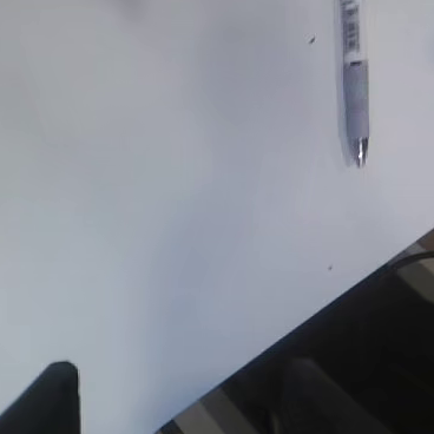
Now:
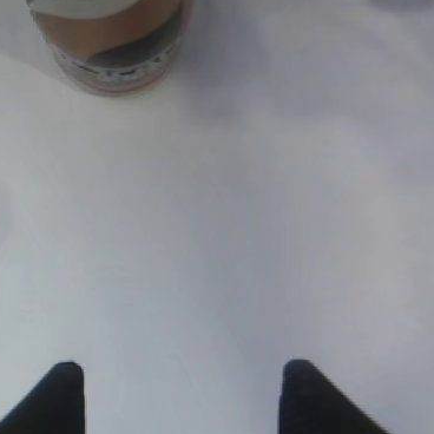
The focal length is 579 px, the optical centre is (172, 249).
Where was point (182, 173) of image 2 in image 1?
out of view
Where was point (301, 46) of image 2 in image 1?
out of view
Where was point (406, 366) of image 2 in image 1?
[181, 250]
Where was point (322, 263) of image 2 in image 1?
[74, 179]
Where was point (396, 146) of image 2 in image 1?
[109, 46]
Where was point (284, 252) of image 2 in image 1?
[34, 179]
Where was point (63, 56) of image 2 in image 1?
out of view
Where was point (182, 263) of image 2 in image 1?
out of view
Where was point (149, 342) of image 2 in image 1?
out of view
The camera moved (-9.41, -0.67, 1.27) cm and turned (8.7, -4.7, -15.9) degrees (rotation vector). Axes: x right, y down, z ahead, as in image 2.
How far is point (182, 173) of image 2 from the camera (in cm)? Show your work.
In image 1: out of view, so can't triangulate
Depth ≈ 28.0 cm
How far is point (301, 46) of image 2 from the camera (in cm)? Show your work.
In image 1: out of view, so can't triangulate
Depth ≈ 27.7 cm
